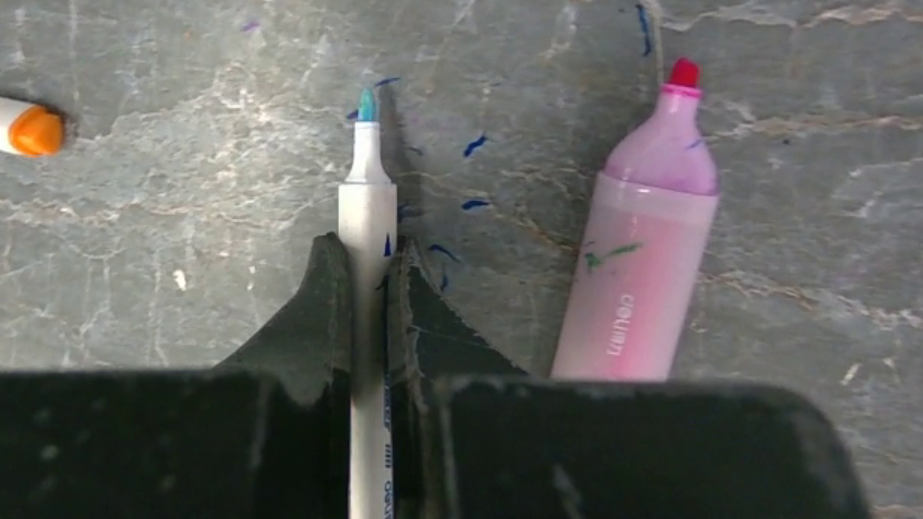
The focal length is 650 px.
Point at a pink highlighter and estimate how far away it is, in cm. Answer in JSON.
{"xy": [657, 197], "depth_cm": 12.6}
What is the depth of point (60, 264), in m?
0.174
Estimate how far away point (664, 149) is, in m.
0.127
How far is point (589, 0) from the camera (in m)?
0.135
